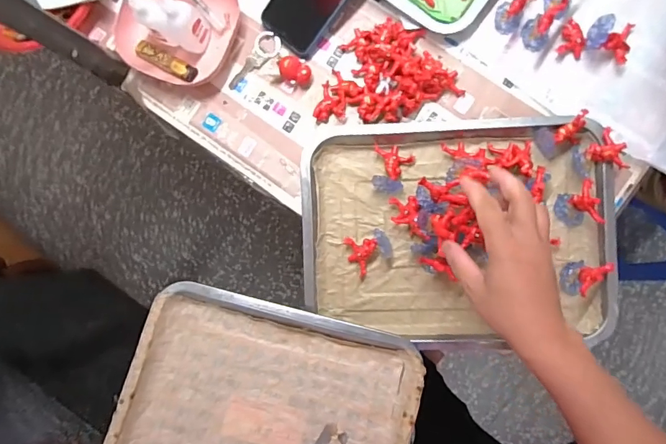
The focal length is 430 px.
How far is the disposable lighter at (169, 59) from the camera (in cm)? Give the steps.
Endpoints: (137, 45), (195, 78)
Physical span ≈ 8.2 cm
Span in pixels = √((195 − 137)² + (78 − 45)²) = 67 px
Distance from the camera = focal length × physical span ÷ span in pixels = 430 × 8.2 ÷ 67 = 52.6 cm
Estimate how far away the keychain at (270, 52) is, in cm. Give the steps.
Endpoints: (229, 81), (312, 81)
Physical span ≈ 9.9 cm
Span in pixels = 312 − 229 = 83 px
Distance from the camera = focal length × physical span ÷ span in pixels = 430 × 9.9 ÷ 83 = 51.3 cm
